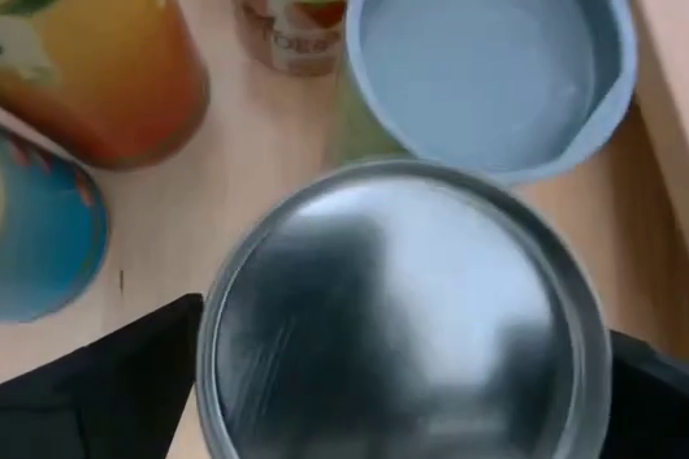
State the distance between the gripper fingertips and the can at pixel 85,64. Roughly is fine. Answer: 9 cm
